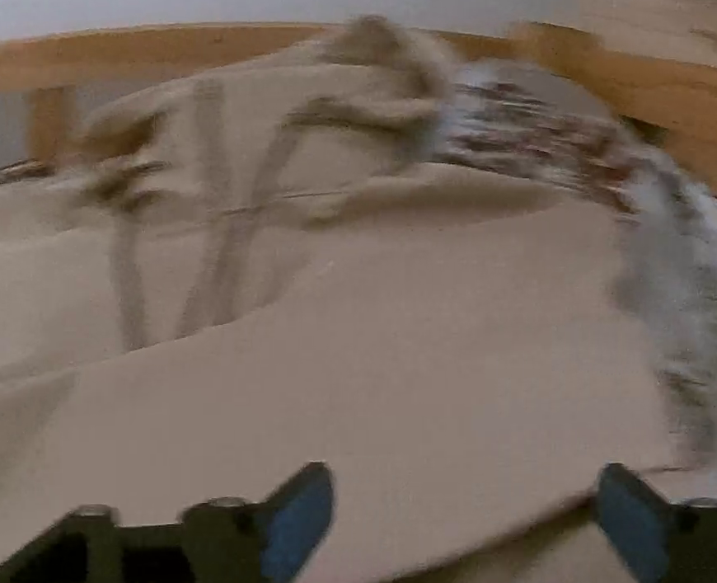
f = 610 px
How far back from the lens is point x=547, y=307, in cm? About 32.7 centimetres.
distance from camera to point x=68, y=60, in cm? About 55.8 centimetres.
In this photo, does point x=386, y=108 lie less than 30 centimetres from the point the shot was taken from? No.
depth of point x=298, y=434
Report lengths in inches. About 10.8 inches.
